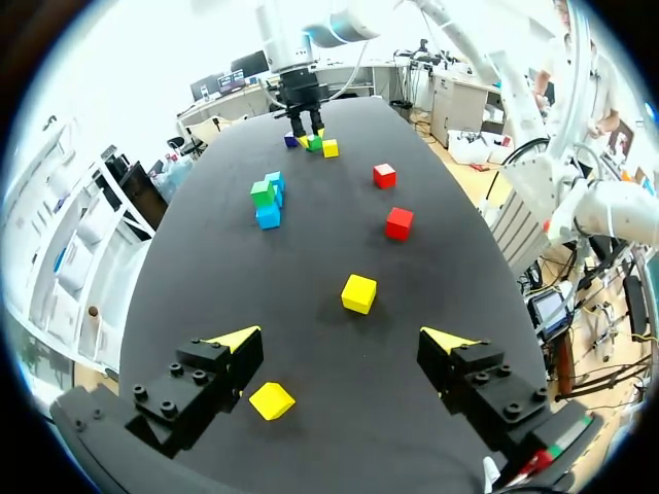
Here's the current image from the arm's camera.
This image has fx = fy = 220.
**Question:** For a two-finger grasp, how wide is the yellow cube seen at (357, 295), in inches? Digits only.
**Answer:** 1.3

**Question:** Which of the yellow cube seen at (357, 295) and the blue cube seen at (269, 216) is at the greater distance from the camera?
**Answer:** blue cube

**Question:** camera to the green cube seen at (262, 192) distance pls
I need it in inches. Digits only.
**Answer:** 12.0

